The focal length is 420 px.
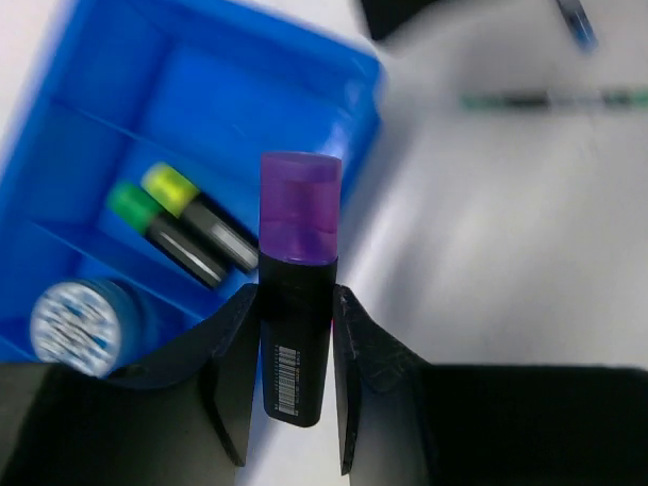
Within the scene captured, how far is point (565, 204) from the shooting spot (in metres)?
0.273

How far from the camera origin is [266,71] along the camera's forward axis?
29.3cm

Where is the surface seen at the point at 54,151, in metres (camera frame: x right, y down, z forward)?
(-0.180, -0.061, 0.273)

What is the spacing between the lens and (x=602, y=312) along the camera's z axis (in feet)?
0.878

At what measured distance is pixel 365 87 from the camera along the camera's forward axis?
0.698ft

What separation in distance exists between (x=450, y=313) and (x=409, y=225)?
0.065m

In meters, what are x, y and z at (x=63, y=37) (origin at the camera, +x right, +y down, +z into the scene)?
(-0.157, -0.124, 0.246)

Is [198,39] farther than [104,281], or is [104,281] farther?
[198,39]

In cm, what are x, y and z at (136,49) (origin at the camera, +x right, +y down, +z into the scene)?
(-13.7, -14.1, 30.0)

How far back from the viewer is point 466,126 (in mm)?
285

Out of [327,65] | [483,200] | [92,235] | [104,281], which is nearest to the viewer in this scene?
[327,65]

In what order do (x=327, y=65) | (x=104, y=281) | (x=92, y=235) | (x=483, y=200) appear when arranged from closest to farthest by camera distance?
(x=327, y=65) → (x=104, y=281) → (x=483, y=200) → (x=92, y=235)

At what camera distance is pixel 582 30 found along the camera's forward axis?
27.0 cm

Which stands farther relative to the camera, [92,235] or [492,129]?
[92,235]

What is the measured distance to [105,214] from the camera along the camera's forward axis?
0.327m

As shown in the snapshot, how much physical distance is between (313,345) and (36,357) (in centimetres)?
22.6

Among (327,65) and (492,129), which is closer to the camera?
(327,65)

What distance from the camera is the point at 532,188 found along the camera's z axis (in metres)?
0.277

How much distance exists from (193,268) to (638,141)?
305 mm

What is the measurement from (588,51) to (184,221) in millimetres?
294

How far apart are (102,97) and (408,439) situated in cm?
31.8

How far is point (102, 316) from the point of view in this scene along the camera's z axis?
24.5cm

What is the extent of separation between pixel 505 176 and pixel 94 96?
28.5 centimetres
